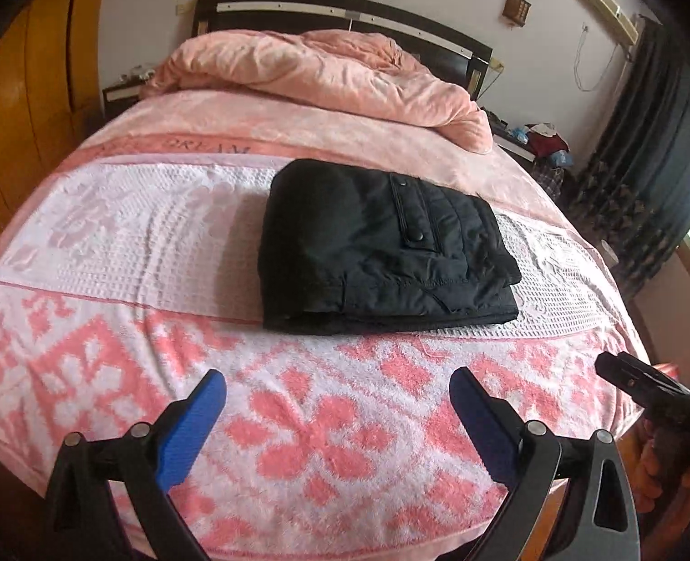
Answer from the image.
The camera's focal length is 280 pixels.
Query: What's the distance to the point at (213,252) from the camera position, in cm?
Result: It's roughly 33.9 cm from the lens.
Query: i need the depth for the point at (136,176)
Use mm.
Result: I'd estimate 402 mm.
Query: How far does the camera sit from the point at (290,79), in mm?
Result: About 755 mm.
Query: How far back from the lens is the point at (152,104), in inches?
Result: 28.2 in.
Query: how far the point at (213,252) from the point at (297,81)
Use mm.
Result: roughly 757 mm
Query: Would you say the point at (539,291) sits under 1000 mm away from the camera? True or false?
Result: True.
